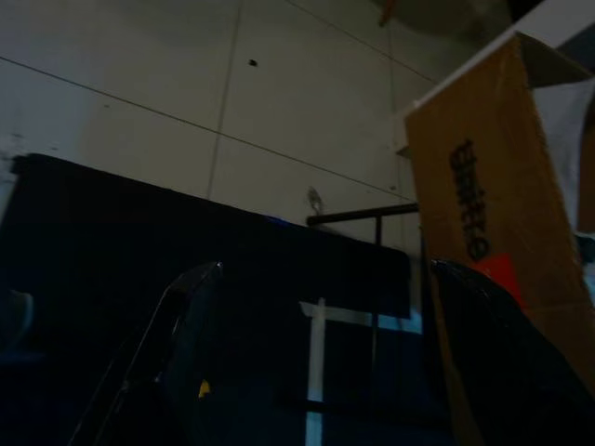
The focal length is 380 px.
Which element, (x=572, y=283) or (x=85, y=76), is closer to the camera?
(x=572, y=283)

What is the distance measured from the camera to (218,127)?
3.241 ft

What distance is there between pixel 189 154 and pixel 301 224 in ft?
1.08

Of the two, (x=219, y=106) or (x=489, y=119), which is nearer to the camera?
(x=489, y=119)

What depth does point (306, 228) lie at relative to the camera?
0.98m

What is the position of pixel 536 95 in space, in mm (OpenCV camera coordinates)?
(280, -144, 440)

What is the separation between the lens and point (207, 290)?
0.09 m

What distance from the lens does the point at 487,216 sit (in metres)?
0.44

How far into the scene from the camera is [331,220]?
1.00 m

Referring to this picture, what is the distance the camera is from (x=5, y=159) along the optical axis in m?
0.69

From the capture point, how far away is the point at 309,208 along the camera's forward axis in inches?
40.16

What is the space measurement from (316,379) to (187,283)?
0.79 meters

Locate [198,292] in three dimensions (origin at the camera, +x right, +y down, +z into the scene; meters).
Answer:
(-0.023, 0.017, 0.086)

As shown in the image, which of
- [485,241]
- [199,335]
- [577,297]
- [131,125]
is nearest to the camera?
[199,335]

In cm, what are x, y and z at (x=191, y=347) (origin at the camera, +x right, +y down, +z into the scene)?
(-2.2, 2.7, 7.9)

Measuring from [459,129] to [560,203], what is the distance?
0.17 m

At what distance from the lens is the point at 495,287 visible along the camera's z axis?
0.304ft

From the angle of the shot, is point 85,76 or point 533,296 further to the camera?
point 85,76

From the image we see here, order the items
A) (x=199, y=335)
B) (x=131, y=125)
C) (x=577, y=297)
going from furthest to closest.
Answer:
1. (x=131, y=125)
2. (x=577, y=297)
3. (x=199, y=335)

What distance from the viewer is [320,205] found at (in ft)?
3.44

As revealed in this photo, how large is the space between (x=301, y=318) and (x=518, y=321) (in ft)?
2.61

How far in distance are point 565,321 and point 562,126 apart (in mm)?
212

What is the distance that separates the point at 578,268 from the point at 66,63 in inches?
40.20
